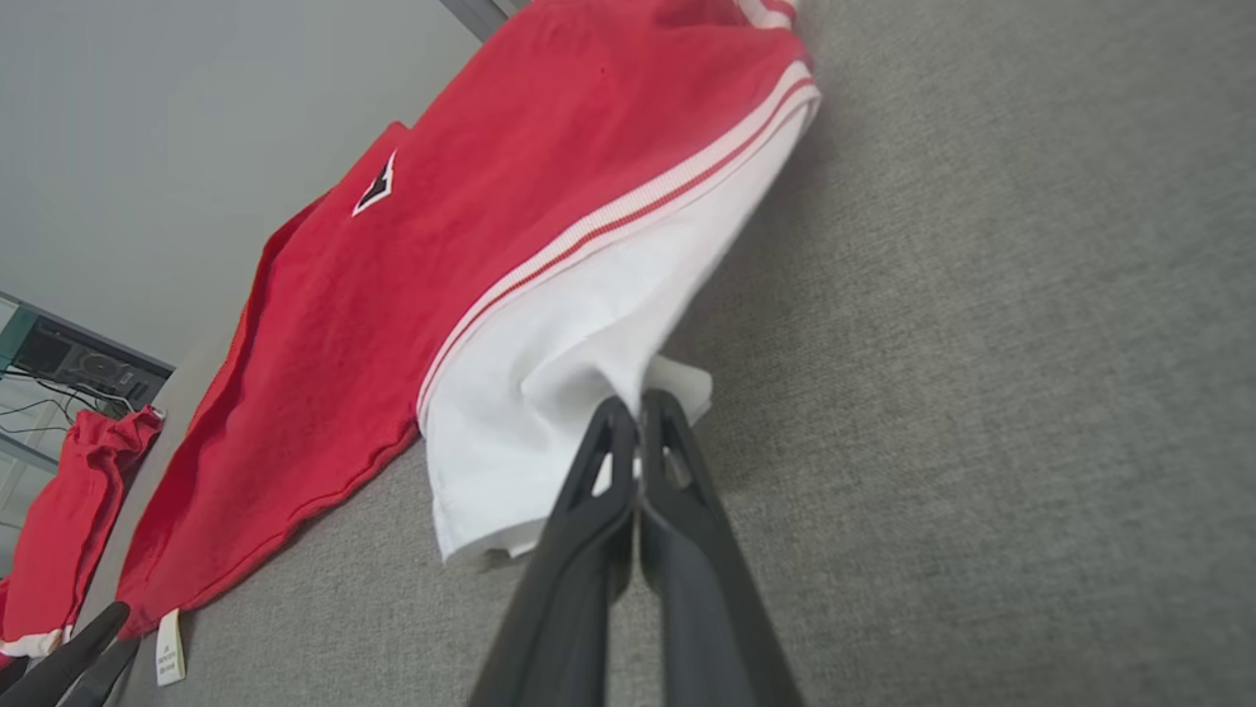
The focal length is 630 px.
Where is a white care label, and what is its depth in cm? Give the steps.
Location: (170, 654)
Edge pixels: (170, 612), (170, 683)
Apparent size = 683 − 612 = 71 px
Real size ≈ 3.1 cm
Depth = focal length × real size ÷ apparent size = 630 × 3.1 ÷ 71 = 27.5 cm
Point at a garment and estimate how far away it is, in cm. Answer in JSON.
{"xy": [18, 622], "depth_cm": 42.9}
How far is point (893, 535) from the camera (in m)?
0.110
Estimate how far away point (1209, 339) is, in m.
0.095
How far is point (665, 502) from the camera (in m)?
0.077
